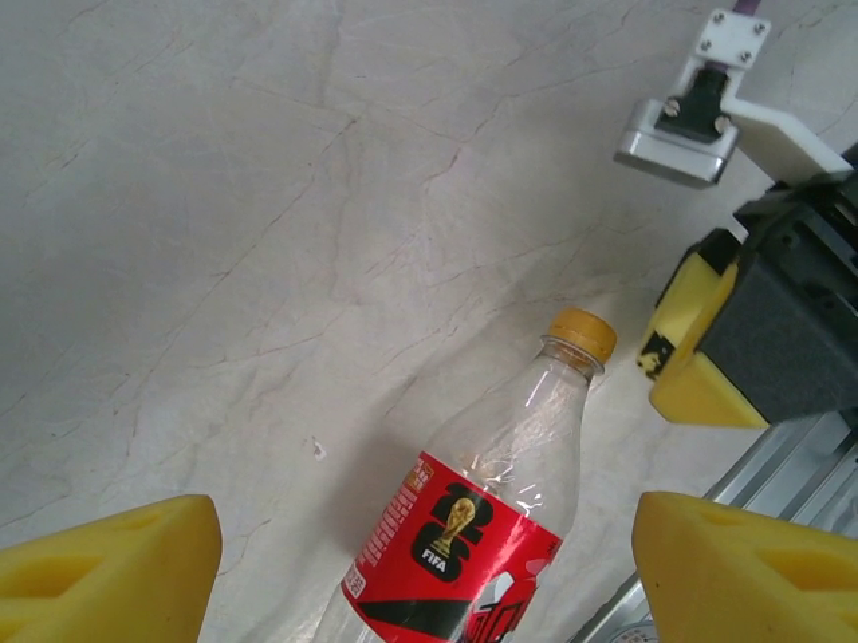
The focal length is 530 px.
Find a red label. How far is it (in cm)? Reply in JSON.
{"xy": [451, 561], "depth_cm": 19.0}
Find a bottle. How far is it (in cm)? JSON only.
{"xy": [465, 539], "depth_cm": 19.1}
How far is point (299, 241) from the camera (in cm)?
24.8
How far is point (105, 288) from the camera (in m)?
0.226
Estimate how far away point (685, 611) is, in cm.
7.7
